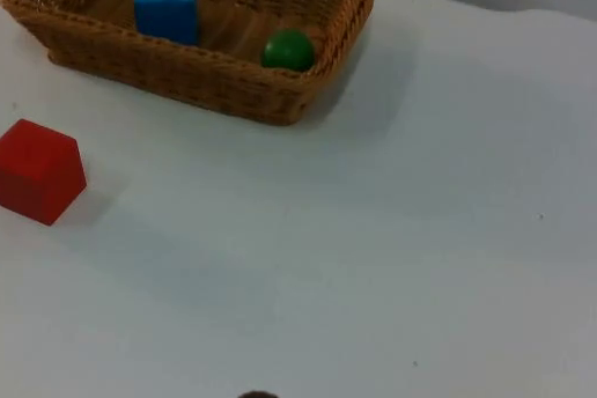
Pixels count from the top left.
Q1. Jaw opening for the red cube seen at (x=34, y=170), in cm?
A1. It measures about 6.7 centimeters.

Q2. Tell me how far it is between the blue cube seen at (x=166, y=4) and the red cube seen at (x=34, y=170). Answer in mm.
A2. Roughly 203 millimeters.

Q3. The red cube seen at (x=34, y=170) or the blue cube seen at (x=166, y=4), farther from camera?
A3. The blue cube is further away.

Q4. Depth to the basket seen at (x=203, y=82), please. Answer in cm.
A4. I'd say 57.2 centimeters.

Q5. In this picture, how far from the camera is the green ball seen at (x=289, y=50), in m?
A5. That's 0.571 meters.

